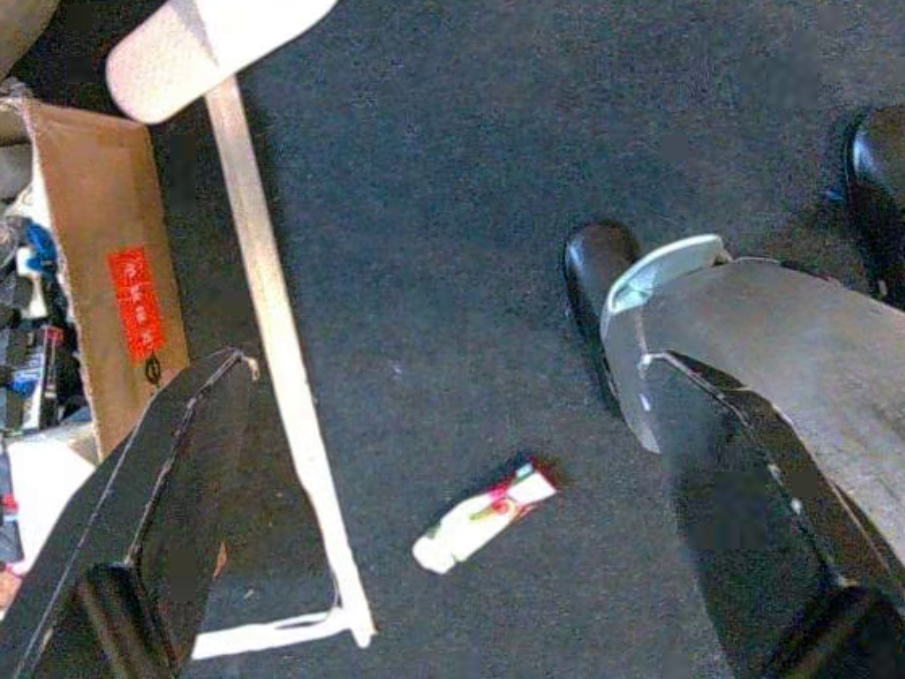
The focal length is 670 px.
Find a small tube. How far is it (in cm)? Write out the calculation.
Location: (484, 516)
Edges: (419, 563), (546, 468)
Size in the image = √((546 - 419)² + (563 - 468)²) = 159 px
Real size ≈ 16.0 cm
Distance = focal length · real size / size in the image = 670 · 16.0 / 159 = 67.4 cm
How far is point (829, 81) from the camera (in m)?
0.568
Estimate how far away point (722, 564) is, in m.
0.086
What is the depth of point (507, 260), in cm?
61.9
